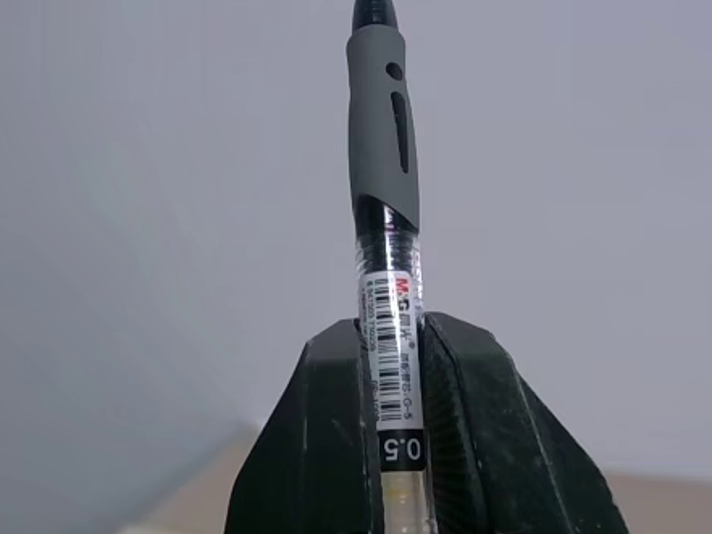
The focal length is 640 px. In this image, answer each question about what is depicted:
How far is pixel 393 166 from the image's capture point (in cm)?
10.6

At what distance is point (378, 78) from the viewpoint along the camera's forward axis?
0.112m

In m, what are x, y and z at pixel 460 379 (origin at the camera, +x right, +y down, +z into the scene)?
(0.012, 0.013, 0.073)

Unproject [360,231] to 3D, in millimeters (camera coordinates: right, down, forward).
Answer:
(1, -6, 104)

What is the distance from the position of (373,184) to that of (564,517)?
2.38 inches

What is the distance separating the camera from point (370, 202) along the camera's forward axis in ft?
0.339

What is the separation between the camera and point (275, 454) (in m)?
0.065

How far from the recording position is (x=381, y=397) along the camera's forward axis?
8.9 centimetres

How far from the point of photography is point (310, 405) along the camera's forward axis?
0.232 feet

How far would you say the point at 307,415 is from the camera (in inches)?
2.71

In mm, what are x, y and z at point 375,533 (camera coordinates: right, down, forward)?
(2, 25, 58)

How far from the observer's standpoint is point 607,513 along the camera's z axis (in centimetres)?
6.1

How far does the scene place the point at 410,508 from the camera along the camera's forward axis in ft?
0.268
